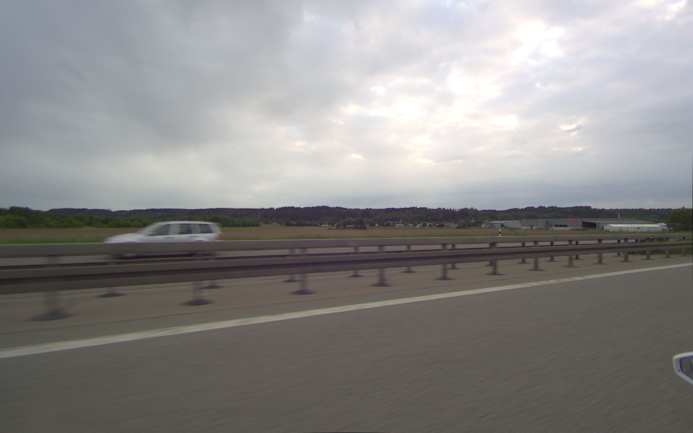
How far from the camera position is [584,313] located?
18.7ft

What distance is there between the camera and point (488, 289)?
7.31m

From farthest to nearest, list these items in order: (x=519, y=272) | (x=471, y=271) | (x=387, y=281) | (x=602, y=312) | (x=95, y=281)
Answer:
(x=471, y=271) > (x=519, y=272) > (x=387, y=281) > (x=602, y=312) > (x=95, y=281)

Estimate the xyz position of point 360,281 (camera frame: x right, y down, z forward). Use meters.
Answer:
(0.27, 1.47, 8.74)

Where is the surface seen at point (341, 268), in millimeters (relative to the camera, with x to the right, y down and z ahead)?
(-148, 969, 7266)

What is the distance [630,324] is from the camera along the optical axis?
5.11m

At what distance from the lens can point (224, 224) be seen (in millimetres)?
15775

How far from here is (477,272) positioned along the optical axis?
34.2 feet

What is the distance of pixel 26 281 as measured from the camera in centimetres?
484

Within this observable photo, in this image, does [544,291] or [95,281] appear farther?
[544,291]

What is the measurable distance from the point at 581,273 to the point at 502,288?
158 inches

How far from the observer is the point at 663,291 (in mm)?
7588

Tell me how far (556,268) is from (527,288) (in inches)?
173

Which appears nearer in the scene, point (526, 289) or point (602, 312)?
point (602, 312)

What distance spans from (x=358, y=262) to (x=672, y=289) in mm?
7014

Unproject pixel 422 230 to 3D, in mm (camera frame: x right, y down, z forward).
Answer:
(6169, 929, 29913)

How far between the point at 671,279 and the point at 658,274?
2.72 ft

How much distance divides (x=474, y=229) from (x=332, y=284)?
2866 centimetres

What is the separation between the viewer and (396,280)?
8.83 m

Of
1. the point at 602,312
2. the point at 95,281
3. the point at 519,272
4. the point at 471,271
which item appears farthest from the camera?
the point at 471,271

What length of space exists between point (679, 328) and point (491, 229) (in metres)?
33.9

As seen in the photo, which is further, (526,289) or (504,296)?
(526,289)

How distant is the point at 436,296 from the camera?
6682mm
